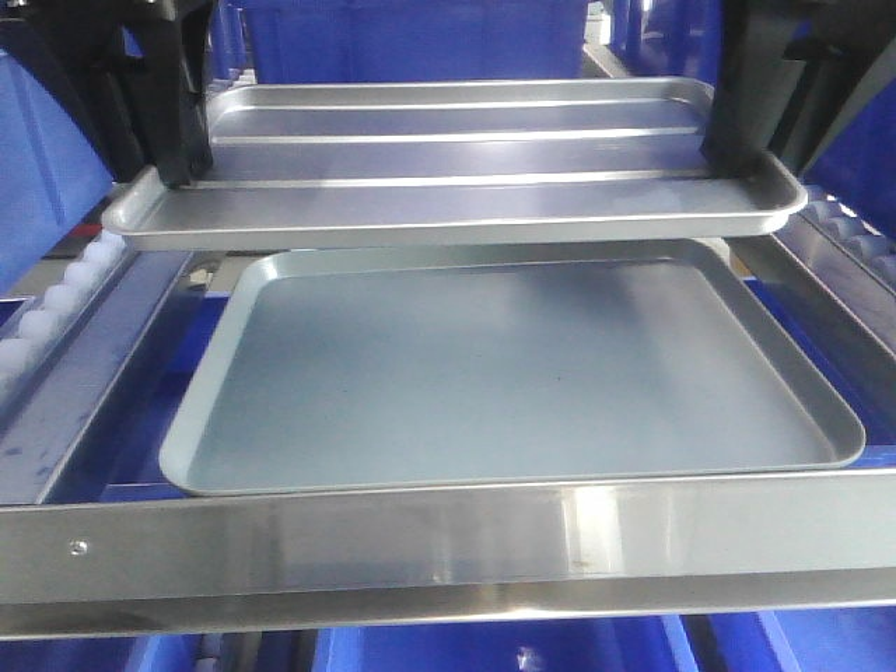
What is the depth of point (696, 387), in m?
0.395
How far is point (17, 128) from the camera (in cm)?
53.7
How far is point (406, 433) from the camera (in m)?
0.366
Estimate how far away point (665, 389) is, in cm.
39.1
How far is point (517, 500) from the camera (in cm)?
31.6
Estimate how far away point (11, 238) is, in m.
0.521
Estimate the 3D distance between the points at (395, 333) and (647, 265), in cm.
20.7
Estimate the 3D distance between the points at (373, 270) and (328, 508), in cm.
24.7
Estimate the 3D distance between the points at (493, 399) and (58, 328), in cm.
32.4
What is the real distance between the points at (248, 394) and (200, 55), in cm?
20.0
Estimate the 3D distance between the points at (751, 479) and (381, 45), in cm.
55.9
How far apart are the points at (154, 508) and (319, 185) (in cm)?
16.3
